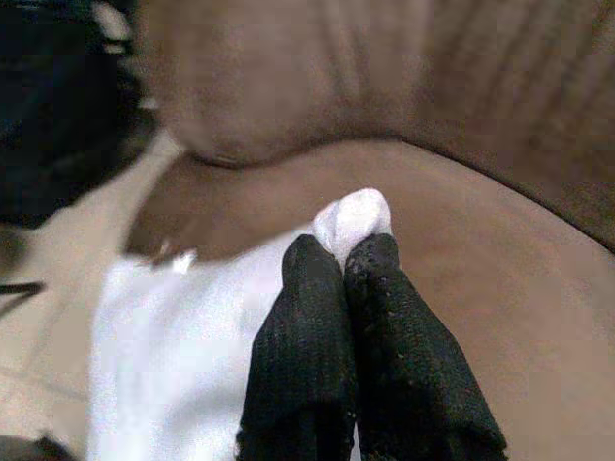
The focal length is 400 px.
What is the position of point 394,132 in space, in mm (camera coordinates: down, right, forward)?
(-141, 124, 570)

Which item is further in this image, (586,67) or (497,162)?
(497,162)

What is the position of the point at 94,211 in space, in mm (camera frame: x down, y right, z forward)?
(-47, -511, 960)

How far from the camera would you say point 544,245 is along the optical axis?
1.636 feet

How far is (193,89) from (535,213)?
0.454m

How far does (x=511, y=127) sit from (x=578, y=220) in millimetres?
155

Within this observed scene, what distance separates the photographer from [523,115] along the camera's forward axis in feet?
1.558

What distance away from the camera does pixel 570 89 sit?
0.436 meters

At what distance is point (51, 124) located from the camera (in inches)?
33.32

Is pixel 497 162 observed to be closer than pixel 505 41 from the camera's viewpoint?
No

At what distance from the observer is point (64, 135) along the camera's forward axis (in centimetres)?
87.5

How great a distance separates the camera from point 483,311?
0.434 metres

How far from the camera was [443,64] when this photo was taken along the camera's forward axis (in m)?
0.480

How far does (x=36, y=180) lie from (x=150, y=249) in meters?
0.560

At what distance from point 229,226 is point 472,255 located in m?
0.292

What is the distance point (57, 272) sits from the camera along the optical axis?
887 millimetres

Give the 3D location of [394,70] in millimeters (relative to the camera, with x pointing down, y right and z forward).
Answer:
(-197, 107, 490)

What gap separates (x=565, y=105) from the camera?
0.447 metres

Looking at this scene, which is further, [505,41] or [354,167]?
[354,167]

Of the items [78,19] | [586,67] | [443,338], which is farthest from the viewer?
[78,19]

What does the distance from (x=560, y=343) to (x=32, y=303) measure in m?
0.958

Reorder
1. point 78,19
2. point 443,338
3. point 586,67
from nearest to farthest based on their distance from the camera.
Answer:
1. point 443,338
2. point 586,67
3. point 78,19

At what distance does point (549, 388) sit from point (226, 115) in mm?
443
